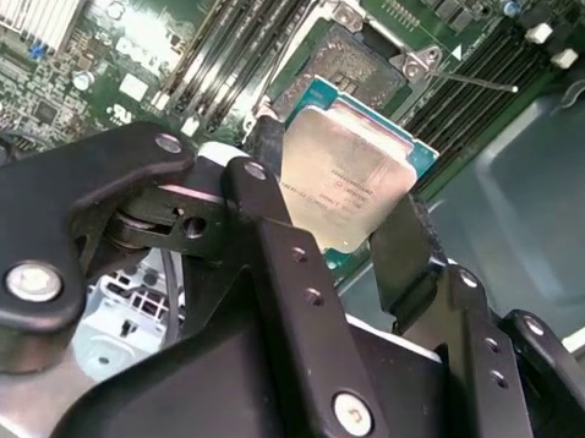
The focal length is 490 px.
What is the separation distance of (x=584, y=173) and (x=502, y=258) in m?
0.05

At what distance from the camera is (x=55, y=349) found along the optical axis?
62 millimetres

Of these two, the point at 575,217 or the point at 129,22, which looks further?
the point at 129,22

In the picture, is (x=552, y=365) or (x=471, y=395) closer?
(x=471, y=395)

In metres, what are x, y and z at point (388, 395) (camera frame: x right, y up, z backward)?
(0.015, -0.028, -0.078)

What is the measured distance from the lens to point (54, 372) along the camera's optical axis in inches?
2.51

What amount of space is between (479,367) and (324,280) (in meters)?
0.03

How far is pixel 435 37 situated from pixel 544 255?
0.12 meters

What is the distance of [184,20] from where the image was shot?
25.6 cm

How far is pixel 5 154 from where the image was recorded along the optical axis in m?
0.31

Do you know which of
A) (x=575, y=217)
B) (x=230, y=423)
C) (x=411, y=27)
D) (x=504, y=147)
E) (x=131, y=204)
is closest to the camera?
(x=230, y=423)

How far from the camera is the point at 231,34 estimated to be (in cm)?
25.5

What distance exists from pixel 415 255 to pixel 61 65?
0.23 metres

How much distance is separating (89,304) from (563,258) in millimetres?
243

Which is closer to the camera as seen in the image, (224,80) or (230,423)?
(230,423)

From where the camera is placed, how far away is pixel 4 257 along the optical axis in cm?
6.2

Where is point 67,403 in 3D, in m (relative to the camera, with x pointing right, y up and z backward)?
(-0.028, -0.023, -0.061)

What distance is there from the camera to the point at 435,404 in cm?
8.1

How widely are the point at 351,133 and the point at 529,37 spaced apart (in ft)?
0.51

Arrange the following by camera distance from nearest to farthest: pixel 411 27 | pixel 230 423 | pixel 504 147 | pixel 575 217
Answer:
pixel 230 423 → pixel 575 217 → pixel 411 27 → pixel 504 147

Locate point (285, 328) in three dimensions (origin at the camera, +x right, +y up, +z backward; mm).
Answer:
(-1, -16, -70)

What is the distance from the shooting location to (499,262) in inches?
9.07

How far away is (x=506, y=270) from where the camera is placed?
224 mm
